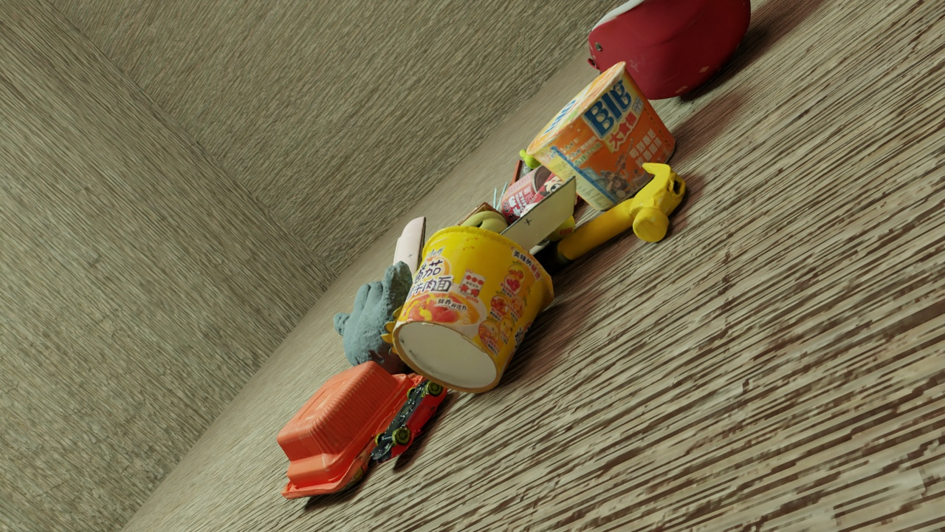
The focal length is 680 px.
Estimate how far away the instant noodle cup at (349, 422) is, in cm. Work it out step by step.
Edge pixels: (375, 362), (289, 498)
True size ≈ 19.2 cm
Apparent size = √((375 − 289)² + (498 − 362)²) = 161 px
Depth = focal length × true size / apparent size = 680 × 19.2 / 161 = 81.1 cm
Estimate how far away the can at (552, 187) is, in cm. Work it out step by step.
Edge pixels: (579, 198), (538, 244)
True size ≈ 8.2 cm
Apparent size = √((579 − 538)² + (244 − 198)²) = 62 px
Depth = focal length × true size / apparent size = 680 × 8.2 / 62 = 89.9 cm
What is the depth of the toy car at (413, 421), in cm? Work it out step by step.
Edge pixels: (434, 382), (378, 463)
True size ≈ 10.0 cm
Apparent size = √((434 − 378)² + (463 − 382)²) = 98 px
Depth = focal length × true size / apparent size = 680 × 10.0 / 98 = 69.4 cm
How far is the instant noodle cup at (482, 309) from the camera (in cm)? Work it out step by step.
Edge pixels: (510, 239), (422, 376)
True size ≈ 15.6 cm
Apparent size = √((510 − 422)² + (376 − 239)²) = 163 px
Depth = focal length × true size / apparent size = 680 × 15.6 / 163 = 65.1 cm
